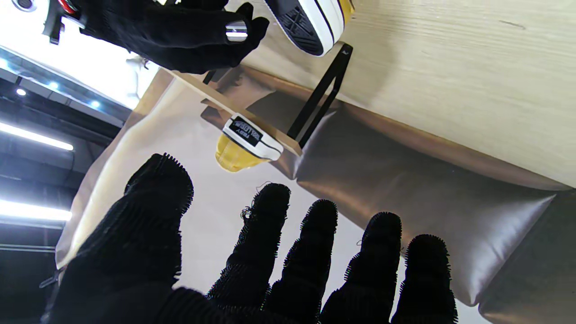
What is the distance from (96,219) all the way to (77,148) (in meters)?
3.02

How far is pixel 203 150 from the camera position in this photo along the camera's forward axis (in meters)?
0.72

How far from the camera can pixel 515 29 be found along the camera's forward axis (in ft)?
0.60

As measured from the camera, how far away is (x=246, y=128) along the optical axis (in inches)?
12.11

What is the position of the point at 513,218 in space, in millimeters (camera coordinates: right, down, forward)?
(340, 68, 356)

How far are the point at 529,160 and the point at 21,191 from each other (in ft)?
13.00

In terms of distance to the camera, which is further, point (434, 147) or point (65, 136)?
point (65, 136)

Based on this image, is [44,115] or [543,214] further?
[44,115]

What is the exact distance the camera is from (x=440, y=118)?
1.228ft

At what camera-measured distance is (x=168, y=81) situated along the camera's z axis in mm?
880

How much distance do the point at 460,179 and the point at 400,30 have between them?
278mm

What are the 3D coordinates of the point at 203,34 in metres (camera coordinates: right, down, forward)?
(-0.059, -0.104, 0.186)

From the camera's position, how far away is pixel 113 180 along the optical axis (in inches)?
32.81

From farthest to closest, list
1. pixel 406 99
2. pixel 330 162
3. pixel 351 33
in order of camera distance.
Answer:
pixel 330 162 → pixel 406 99 → pixel 351 33

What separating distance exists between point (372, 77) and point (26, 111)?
394.8cm

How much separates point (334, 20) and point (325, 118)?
350 millimetres

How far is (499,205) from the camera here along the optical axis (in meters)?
0.37

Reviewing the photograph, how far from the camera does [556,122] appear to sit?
0.781ft

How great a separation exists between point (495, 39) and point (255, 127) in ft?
0.80

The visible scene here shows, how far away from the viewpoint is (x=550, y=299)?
309mm

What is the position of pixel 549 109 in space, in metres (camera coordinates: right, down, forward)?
(0.256, -0.060, 0.230)

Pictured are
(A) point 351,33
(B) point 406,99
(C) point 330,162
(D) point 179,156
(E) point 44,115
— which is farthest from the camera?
(E) point 44,115

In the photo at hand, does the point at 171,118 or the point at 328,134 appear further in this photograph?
the point at 171,118
